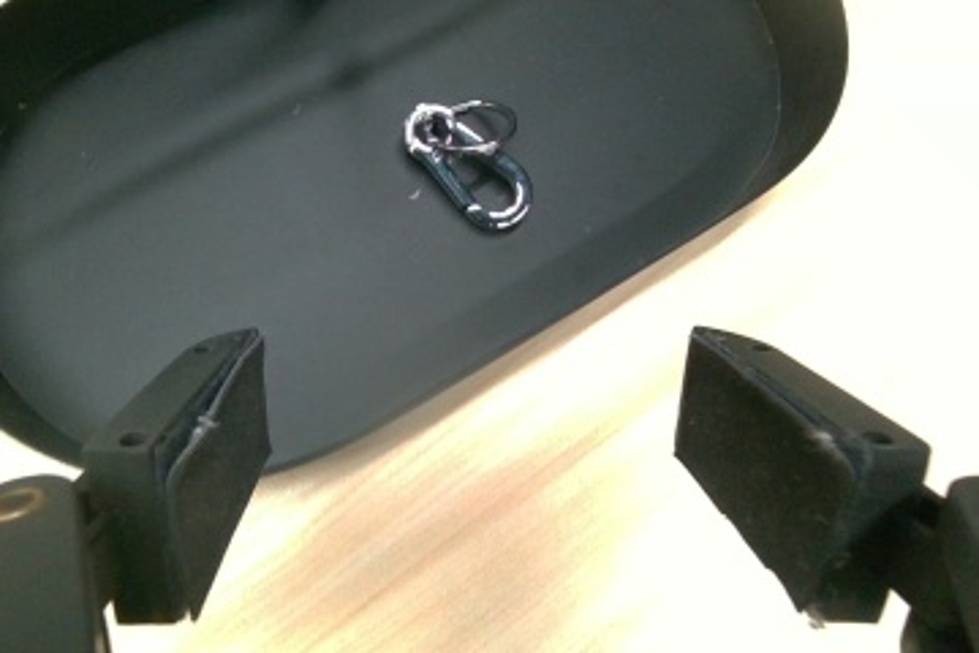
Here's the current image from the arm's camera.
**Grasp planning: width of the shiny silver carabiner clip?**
The width across the shiny silver carabiner clip works out to 0.047 metres.

